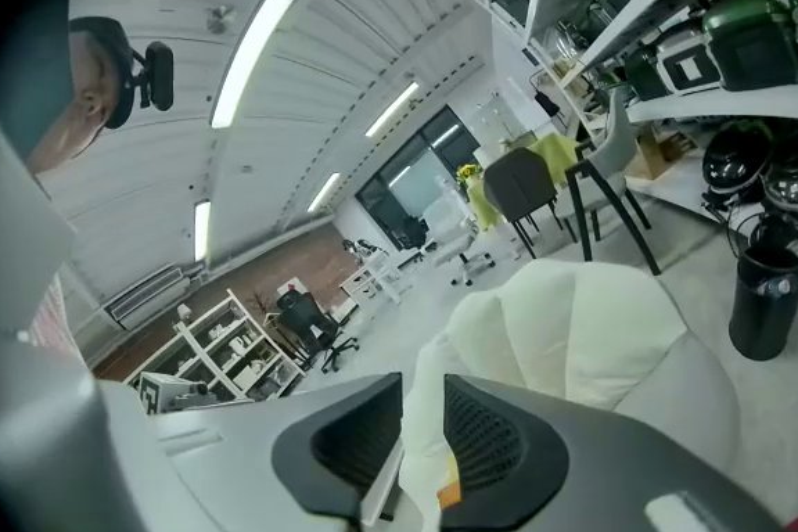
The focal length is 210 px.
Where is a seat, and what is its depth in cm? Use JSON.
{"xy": [453, 232], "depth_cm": 209.2}
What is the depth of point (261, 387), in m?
2.533
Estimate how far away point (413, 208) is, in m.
4.687
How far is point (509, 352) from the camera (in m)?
0.576
